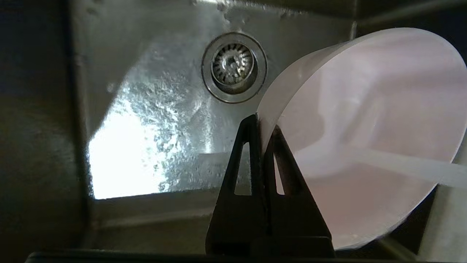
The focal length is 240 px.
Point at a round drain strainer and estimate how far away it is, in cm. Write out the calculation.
Location: (234, 59)
Edge pixels: (234, 33), (234, 102)
Apparent size = 102 - 33 = 69 px
Real size: about 11.7 cm
Distance = focal length * real size / apparent size = 240 * 11.7 / 69 = 40.7 cm
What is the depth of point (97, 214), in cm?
39.2
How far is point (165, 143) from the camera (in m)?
0.41
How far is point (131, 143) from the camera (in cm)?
39.1
